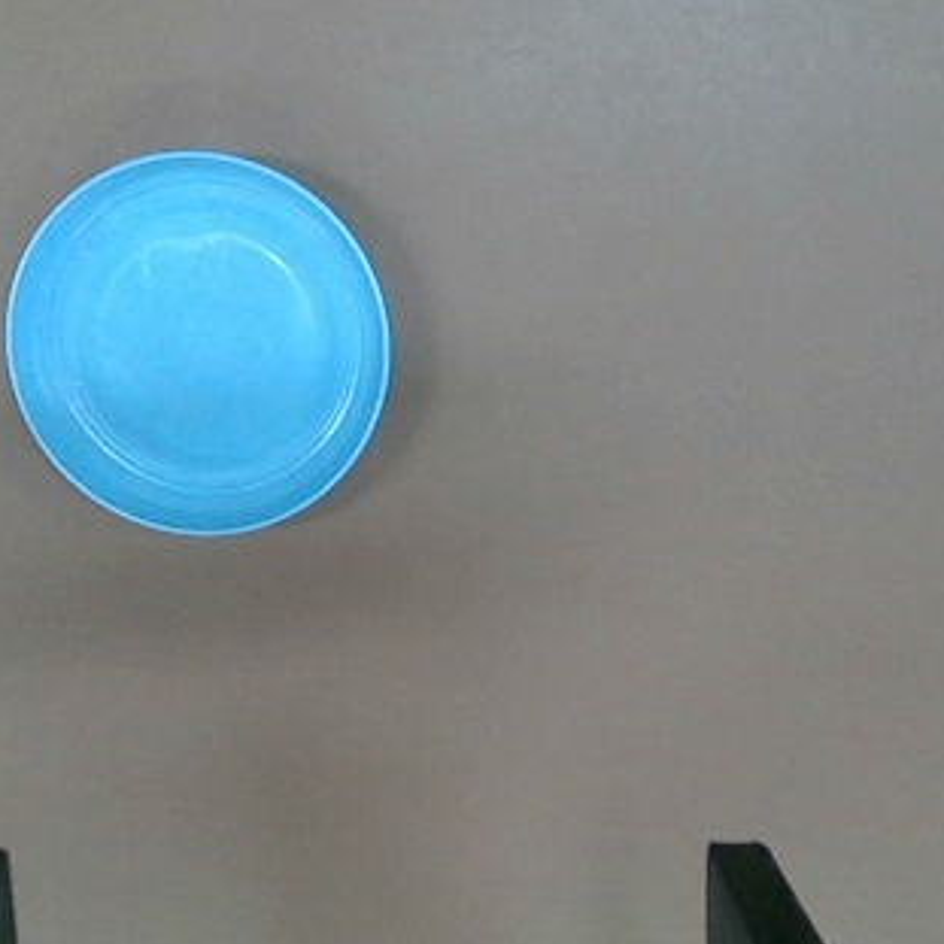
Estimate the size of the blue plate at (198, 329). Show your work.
Actual span ≈ 19.6 cm
Edges: (7, 342), (387, 342)
Apparent span = 387 - 7 = 380 px
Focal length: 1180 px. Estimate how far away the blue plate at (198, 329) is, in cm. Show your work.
Distance from the camera = focal length · actual span / apparent span = 1180 · 19.6 / 380 = 60.9 cm
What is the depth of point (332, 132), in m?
0.599
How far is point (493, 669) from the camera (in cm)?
65.6
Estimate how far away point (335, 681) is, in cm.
66.2
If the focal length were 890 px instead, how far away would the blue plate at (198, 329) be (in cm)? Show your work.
Distance from the camera = focal length · actual span / apparent span = 890 · 19.6 / 380 = 45.9 cm
